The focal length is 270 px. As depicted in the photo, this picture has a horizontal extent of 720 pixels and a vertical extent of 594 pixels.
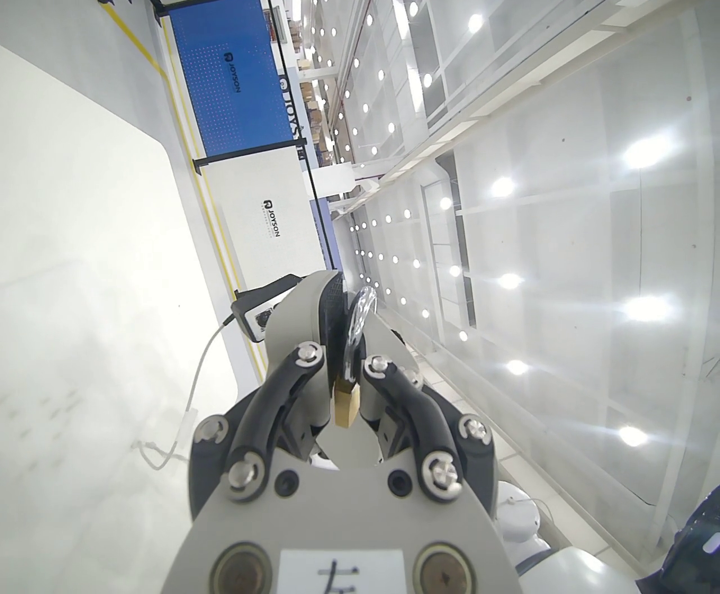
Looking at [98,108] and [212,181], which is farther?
[212,181]

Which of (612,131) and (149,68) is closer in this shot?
(149,68)

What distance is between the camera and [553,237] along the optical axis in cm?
505.0

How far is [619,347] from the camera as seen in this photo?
4554 mm

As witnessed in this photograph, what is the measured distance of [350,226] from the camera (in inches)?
387.99

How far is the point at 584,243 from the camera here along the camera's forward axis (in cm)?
459.1

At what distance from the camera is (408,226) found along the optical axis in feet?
29.219

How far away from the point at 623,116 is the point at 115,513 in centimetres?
604.3

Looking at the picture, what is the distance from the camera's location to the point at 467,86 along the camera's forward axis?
17.072 ft

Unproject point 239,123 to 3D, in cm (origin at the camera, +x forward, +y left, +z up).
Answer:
(280.6, 119.0, 187.6)

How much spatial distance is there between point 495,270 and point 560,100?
3507mm

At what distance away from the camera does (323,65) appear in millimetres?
8501

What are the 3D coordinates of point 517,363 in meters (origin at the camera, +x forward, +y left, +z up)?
(6.724, -4.250, -1.659)

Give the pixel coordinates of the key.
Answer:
[354,337]

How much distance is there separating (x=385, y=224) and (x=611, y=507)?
9.930 m

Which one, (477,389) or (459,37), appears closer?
(459,37)

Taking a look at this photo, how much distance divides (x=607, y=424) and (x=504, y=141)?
6.170 m

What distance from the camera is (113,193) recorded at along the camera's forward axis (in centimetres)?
34.9
